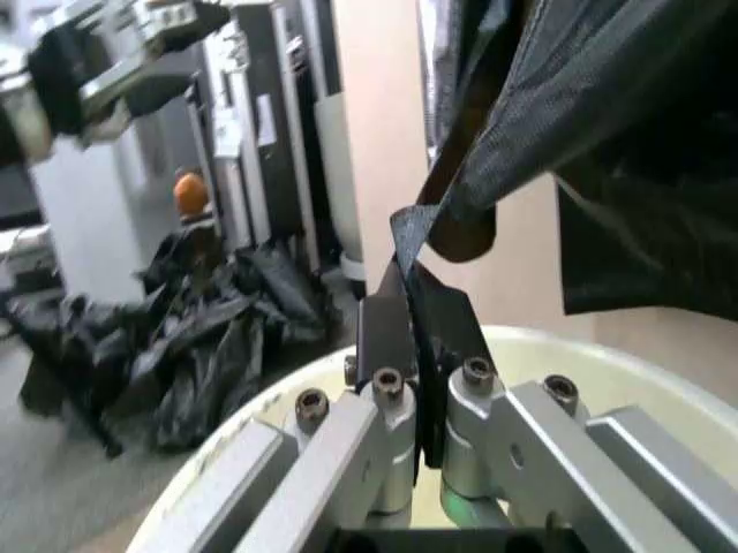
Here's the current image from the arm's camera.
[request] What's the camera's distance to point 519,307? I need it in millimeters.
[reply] 503
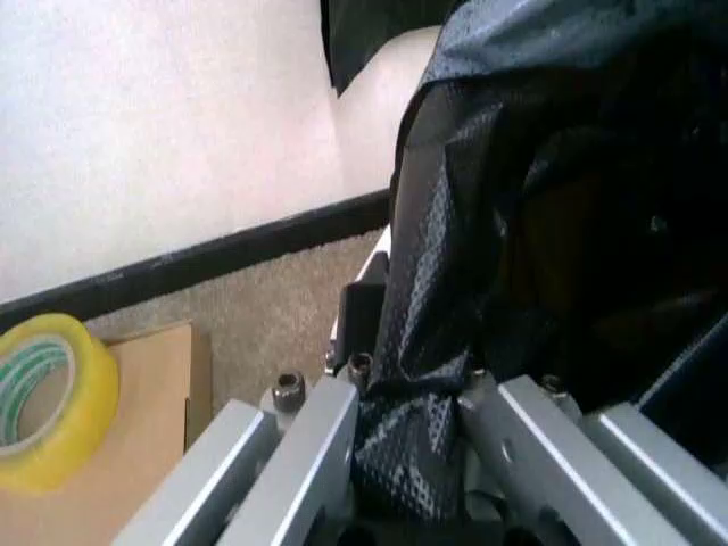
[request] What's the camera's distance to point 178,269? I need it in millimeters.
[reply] 470
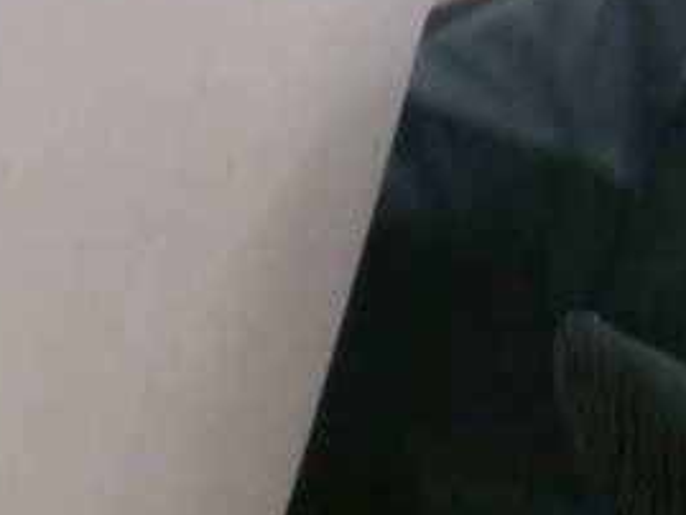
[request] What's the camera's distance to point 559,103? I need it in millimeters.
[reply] 414
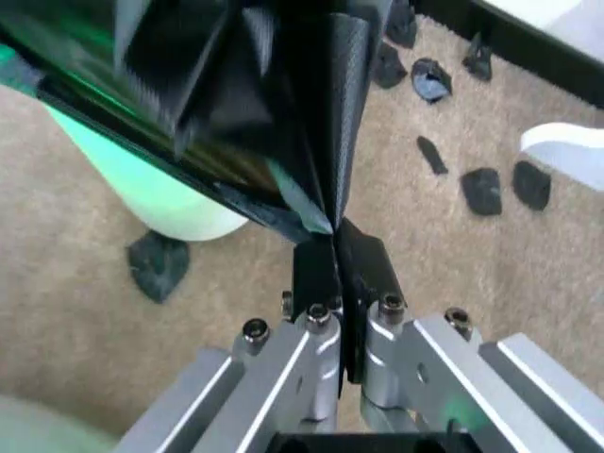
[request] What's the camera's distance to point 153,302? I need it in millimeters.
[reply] 329
